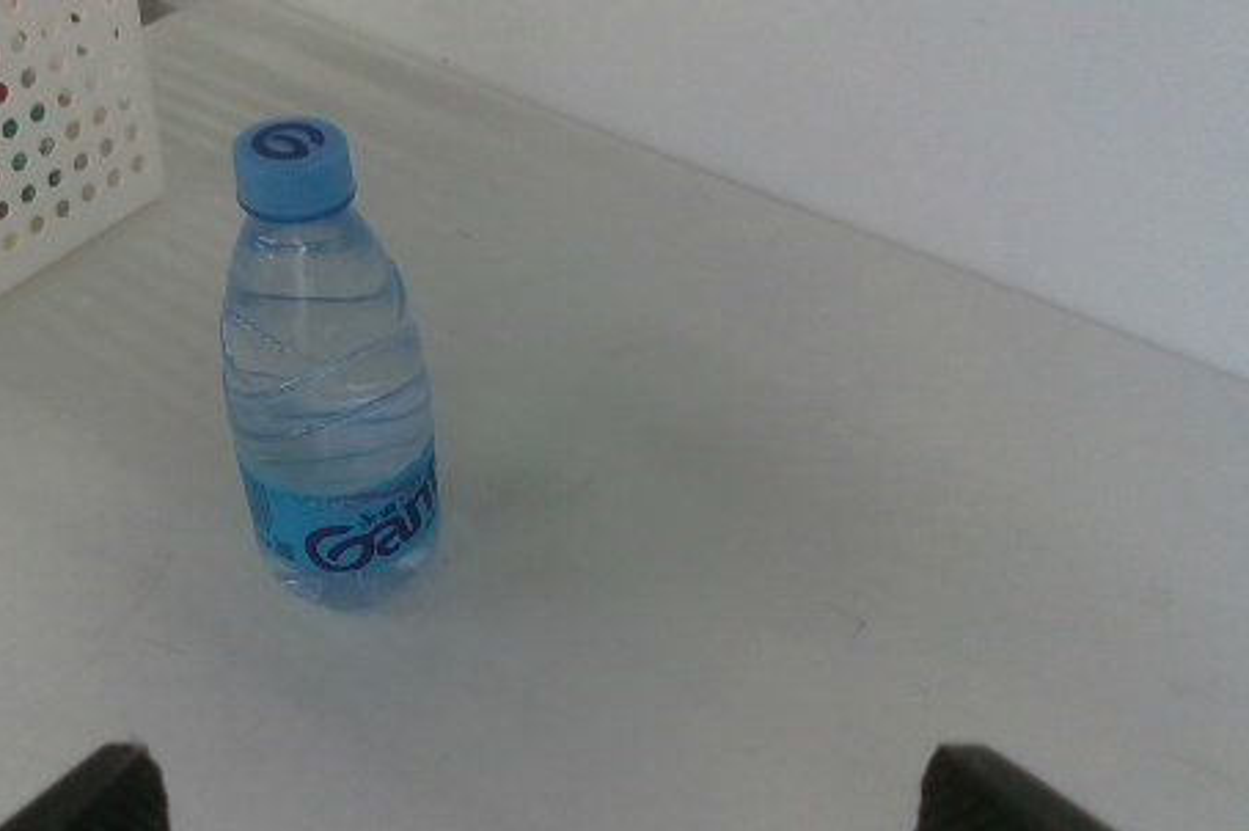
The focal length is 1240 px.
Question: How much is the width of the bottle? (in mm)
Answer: 59 mm

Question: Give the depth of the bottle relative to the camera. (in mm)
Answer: 352 mm

